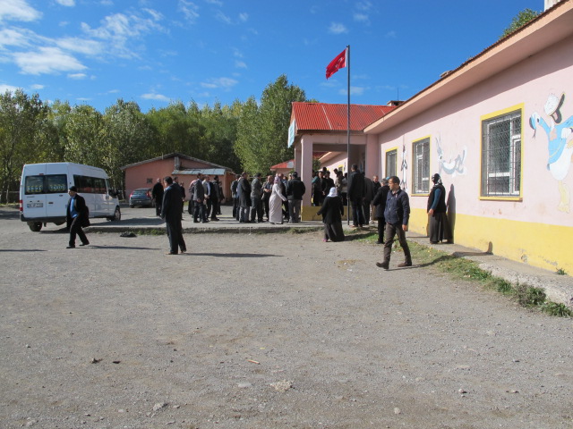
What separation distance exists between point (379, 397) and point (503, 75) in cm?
751

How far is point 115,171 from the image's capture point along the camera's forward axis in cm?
5081

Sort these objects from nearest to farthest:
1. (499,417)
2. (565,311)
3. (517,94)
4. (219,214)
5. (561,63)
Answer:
(499,417), (565,311), (561,63), (517,94), (219,214)

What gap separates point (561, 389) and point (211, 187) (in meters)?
15.3

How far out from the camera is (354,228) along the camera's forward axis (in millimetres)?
13961

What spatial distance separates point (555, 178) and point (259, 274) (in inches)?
197

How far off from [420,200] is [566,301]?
7.50 metres

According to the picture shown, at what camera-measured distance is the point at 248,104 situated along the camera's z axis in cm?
5428

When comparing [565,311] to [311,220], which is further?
[311,220]

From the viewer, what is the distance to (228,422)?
3.06m

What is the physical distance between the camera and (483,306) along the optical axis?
604 centimetres

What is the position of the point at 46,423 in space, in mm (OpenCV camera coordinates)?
(-1555, 1352, 3021)

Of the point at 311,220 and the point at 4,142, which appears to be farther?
the point at 4,142

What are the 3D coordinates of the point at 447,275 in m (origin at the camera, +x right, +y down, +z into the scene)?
(2.71, 1.03, 7.88)

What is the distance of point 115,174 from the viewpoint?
50875 mm

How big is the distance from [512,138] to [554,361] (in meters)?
5.58

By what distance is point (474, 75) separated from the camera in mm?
9195

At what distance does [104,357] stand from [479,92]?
879cm

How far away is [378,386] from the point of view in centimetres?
364

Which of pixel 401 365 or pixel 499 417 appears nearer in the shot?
pixel 499 417

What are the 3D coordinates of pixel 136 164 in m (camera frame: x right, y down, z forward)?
(-14.48, -4.80, 45.12)

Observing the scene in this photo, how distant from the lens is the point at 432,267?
8.57 m

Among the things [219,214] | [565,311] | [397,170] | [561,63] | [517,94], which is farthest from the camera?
[219,214]
